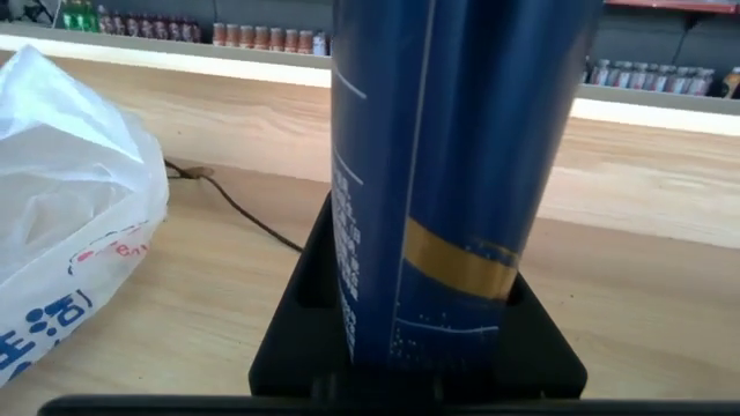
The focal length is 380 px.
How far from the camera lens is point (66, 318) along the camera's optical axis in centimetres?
24.8

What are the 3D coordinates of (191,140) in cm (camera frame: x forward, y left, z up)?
(53.8, 25.5, 9.9)

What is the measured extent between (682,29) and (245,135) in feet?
6.46

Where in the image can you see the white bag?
(68, 221)

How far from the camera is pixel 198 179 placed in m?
0.51

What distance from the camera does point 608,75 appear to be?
1.56 m

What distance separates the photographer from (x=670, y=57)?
1.66m

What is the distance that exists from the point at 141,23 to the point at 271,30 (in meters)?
0.63

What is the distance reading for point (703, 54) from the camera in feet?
5.34

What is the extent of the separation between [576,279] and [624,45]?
5.922 feet

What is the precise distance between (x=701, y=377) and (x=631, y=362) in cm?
4.6

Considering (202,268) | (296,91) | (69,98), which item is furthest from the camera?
(296,91)

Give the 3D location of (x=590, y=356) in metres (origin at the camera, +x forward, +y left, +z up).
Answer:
(0.281, -0.164, -0.110)

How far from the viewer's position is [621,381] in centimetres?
26.4

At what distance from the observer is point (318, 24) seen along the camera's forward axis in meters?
1.92

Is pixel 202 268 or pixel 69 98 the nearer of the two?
pixel 69 98

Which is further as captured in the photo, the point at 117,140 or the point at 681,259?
the point at 681,259

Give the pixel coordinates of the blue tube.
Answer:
(452,173)

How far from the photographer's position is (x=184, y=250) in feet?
1.18
